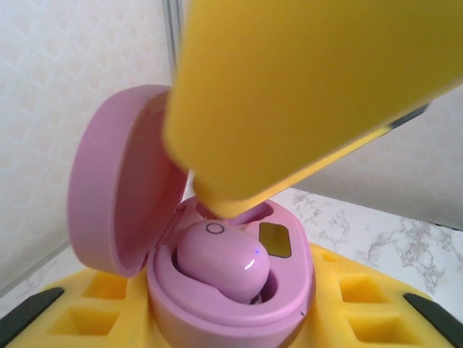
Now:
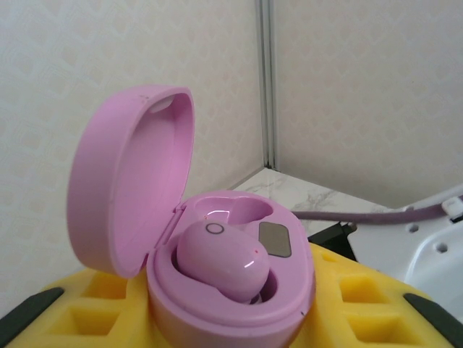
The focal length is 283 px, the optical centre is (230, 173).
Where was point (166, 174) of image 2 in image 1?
moved
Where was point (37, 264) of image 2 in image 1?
out of view
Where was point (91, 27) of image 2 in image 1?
out of view
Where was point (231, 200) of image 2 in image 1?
moved
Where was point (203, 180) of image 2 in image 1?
hidden
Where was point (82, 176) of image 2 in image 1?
on the gripper
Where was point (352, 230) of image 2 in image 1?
moved
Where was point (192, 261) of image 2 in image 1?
on the gripper
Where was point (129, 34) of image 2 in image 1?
out of view
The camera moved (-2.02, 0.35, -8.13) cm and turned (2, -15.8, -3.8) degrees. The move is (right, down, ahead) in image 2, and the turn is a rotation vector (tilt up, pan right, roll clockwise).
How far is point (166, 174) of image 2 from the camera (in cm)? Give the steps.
Match in image 1: it moved, so can't triangulate
Depth: about 9.3 cm
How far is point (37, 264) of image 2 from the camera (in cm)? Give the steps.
Match in image 1: out of view, so can't triangulate
Depth: about 49.5 cm
